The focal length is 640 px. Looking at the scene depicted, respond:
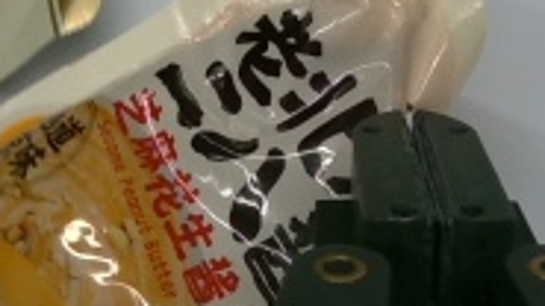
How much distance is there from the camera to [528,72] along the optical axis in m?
0.152

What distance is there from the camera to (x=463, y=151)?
0.299 ft

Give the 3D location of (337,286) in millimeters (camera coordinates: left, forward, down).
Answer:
(-7, 68, 14)

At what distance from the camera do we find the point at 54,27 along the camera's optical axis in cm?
15.5

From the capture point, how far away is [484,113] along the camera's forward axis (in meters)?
0.149

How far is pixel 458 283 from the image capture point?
0.076m

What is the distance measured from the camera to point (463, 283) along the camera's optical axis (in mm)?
76

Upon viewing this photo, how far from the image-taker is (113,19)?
174 millimetres

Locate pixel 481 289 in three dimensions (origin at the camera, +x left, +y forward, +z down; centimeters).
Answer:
(-2.5, 7.6, 1.7)

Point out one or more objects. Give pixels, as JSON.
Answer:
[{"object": "spouted sauce pouch", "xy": [95, 242]}]

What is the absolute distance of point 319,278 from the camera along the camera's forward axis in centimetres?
7.0
